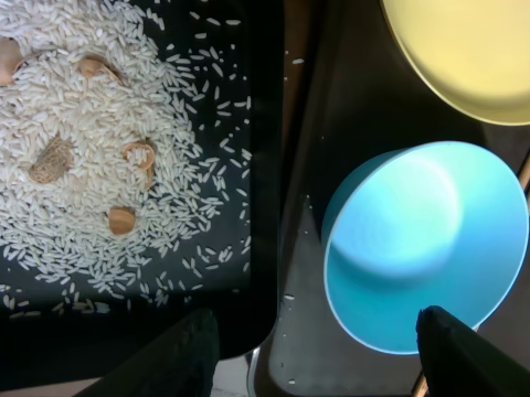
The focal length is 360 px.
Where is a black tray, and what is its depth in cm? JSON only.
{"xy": [49, 349], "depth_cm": 17.4}
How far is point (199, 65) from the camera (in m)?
0.175
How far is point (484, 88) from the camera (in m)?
0.218
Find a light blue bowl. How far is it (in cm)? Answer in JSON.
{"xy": [426, 221], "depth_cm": 23.3}
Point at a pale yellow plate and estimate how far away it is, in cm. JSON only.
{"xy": [515, 58], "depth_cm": 21.9}
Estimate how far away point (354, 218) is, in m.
0.220
